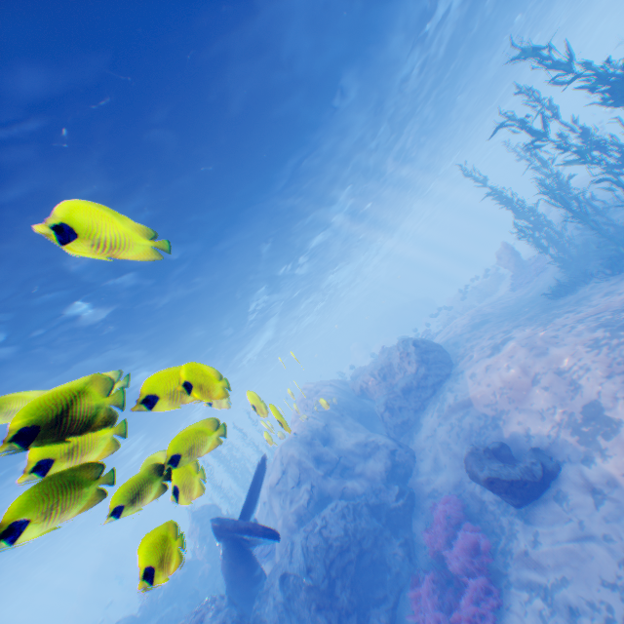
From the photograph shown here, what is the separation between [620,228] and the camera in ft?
42.6

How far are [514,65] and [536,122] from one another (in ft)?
170

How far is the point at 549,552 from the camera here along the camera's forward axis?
7.10 m

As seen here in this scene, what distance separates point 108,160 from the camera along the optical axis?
819cm

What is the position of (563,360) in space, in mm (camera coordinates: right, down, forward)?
(7456, 1433, 9266)

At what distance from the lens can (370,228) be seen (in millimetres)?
32312

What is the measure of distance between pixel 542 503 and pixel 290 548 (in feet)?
24.7

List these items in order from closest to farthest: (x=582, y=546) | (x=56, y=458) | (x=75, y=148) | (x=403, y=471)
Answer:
(x=56, y=458) < (x=582, y=546) < (x=75, y=148) < (x=403, y=471)

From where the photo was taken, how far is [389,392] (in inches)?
621

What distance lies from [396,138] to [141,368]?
2144cm

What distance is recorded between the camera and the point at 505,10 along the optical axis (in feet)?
58.7

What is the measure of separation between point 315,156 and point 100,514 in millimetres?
53095

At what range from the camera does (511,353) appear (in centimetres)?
1125

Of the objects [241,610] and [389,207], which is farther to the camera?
[389,207]

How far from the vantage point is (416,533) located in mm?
10836

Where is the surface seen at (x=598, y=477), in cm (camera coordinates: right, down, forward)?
(639, 369, 697)

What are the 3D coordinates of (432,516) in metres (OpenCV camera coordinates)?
(4.15, 7.05, 10.77)

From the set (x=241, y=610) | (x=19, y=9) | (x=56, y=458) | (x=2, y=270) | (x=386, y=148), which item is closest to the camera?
(x=56, y=458)

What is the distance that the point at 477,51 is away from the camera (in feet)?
63.1

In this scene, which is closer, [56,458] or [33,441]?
[33,441]

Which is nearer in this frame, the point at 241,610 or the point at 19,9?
the point at 19,9

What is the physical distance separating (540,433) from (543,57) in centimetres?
1129

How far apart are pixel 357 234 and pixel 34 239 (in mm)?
25789
